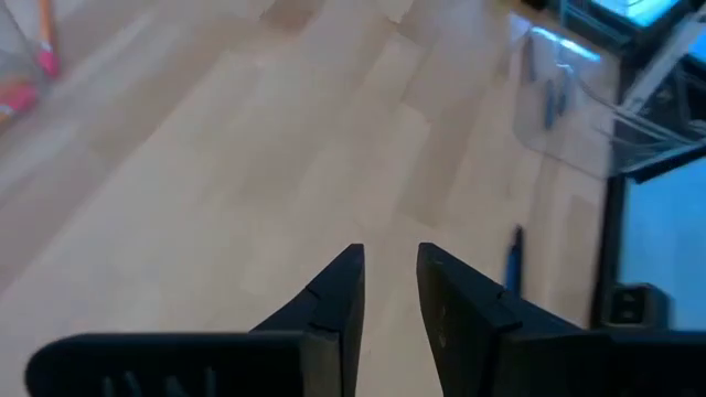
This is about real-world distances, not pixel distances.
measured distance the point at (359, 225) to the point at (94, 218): 22.4 cm
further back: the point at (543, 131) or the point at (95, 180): the point at (543, 131)
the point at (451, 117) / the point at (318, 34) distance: 18.7 cm
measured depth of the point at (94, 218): 28.8 cm
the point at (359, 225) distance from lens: 34.6 cm
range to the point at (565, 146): 46.1 cm
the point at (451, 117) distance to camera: 42.9 cm
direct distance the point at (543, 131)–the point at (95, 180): 49.5 cm
